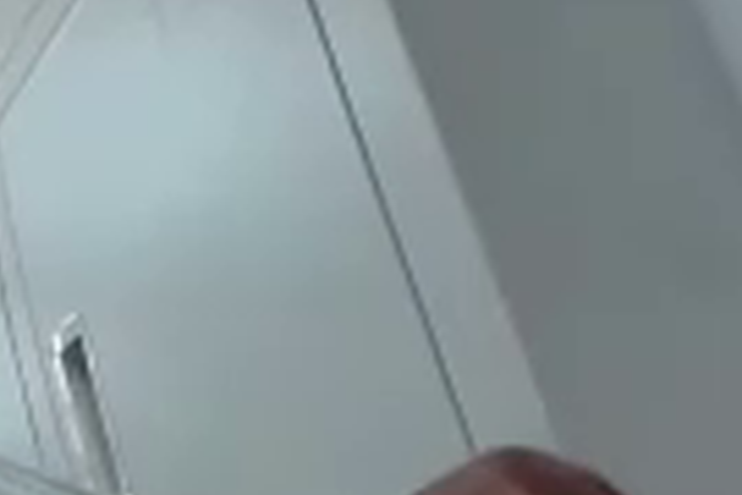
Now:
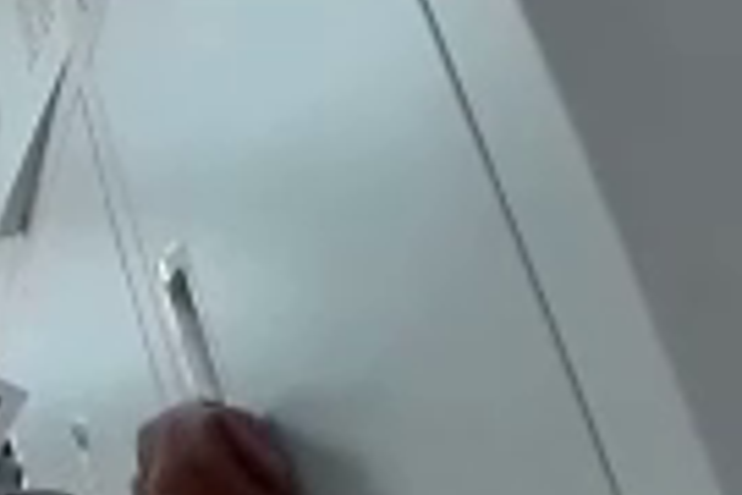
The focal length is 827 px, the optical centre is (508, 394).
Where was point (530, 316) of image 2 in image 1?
[430, 400]
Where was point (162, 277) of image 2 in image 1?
[54, 347]
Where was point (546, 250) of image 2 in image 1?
[448, 347]
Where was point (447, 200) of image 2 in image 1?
[361, 301]
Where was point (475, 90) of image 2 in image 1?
[394, 212]
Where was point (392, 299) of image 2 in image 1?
[300, 383]
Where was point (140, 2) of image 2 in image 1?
[57, 90]
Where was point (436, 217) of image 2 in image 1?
[350, 314]
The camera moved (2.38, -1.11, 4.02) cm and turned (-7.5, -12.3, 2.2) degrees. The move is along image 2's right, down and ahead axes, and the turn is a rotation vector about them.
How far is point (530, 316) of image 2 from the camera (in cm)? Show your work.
In image 1: (430, 400)
Lens distortion: small
With the camera's turn undone = (430, 400) rotated by (7.5, 12.3, -2.2) degrees = (607, 290)
Shift in x = 607 - 530 = 77 px
Pixels from centre = 607 - 508 = 99 px
Depth = (focal length · move right - pixels from centre · move ahead) / shift = (827 · 2.38 - 99 · 4.02) / 77 = (1968.26 - 397.98) / 77 = 1570.28 / 77 = 20.4 cm
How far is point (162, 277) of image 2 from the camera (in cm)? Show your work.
In image 1: (54, 347)
Lens distortion: too large to triangulate
Estimated depth ≈ 39.1 cm
